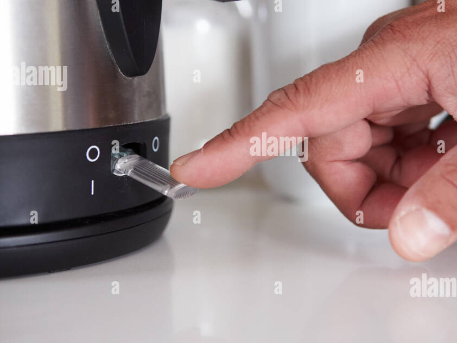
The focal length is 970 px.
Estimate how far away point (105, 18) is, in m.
0.298
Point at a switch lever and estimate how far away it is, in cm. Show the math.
Pixel: (152, 176)
Edge pixels: (116, 160), (192, 195)
Apparent span = √((192 − 116)² + (195 − 160)²) = 84 px
Physical span ≈ 2.6 cm
Depth = focal length × physical span ÷ apparent span = 970 × 2.6 ÷ 84 = 30.0 cm
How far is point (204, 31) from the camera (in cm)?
45.2
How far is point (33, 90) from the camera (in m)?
0.292
